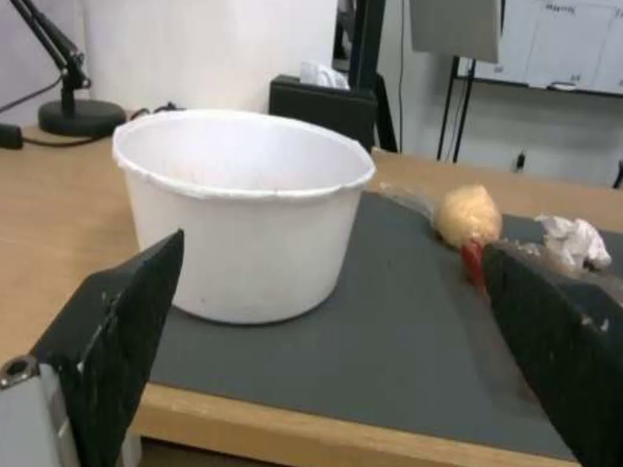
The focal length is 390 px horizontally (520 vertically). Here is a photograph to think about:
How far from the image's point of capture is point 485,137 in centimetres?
300.5

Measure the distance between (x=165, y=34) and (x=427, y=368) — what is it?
761mm

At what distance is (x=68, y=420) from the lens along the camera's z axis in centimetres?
7.3

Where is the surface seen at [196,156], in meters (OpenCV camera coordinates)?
(-0.125, -0.063, 0.421)

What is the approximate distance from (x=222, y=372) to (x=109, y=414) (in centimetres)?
19.3

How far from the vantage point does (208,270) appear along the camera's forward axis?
11.10 inches

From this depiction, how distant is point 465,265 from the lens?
0.44 meters

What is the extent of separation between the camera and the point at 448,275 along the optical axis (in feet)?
1.37

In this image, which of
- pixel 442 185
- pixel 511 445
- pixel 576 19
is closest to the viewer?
pixel 511 445

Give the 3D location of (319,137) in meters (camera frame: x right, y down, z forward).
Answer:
(0.008, -0.079, 0.427)

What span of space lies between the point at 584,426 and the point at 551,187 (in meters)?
0.79

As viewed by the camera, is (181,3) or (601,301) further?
(181,3)

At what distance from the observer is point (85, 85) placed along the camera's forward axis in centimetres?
68.6

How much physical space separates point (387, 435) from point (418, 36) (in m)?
1.99

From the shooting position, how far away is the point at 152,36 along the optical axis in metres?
0.82

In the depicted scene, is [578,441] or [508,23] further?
[508,23]

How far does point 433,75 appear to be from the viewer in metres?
2.91
